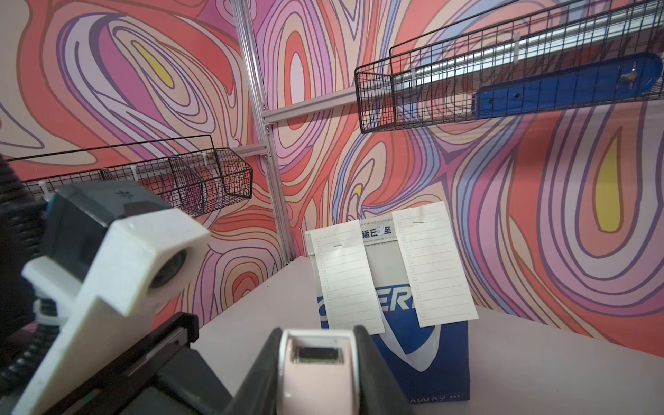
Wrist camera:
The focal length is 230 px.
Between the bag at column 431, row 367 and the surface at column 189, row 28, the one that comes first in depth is the bag at column 431, row 367.
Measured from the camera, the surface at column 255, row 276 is 77.4 cm away.
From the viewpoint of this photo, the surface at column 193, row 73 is 60.1 cm away.
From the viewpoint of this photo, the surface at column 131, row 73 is 50.6 cm away.
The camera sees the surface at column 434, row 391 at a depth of 34.0 cm.
